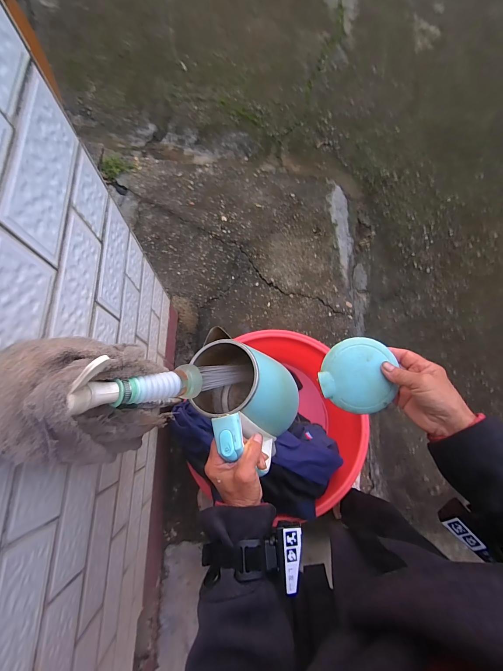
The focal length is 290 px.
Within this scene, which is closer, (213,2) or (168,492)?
(168,492)

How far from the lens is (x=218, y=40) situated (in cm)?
164.6

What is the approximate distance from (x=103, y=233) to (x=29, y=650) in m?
0.553

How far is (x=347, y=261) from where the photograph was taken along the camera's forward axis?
4.412 feet

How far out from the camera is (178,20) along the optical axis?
5.310 feet

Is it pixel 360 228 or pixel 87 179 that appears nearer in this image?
pixel 87 179

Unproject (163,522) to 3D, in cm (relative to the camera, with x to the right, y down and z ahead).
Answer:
(-29.8, 63.3, 98.7)

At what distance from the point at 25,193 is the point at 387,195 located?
1.600 m

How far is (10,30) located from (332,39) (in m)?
2.110

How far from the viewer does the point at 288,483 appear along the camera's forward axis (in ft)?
2.707

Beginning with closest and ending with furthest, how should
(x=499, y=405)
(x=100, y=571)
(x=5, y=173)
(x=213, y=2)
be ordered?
(x=5, y=173), (x=100, y=571), (x=499, y=405), (x=213, y=2)

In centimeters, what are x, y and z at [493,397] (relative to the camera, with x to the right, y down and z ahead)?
(101.9, 26.2, 122.4)

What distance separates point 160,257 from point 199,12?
154.0 cm

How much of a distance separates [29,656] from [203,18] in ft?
8.265

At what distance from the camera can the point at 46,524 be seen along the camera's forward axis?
35.4cm

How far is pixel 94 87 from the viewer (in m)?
1.565

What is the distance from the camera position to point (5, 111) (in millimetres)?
279

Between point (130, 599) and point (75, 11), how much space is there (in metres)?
2.779

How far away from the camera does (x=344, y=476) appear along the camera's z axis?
912 mm

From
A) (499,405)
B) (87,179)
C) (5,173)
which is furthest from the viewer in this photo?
(499,405)

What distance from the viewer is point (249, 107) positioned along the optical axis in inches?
61.53

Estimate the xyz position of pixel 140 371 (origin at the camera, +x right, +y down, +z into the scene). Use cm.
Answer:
(-10.8, 3.5, 28.3)

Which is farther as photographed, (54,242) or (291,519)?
(291,519)
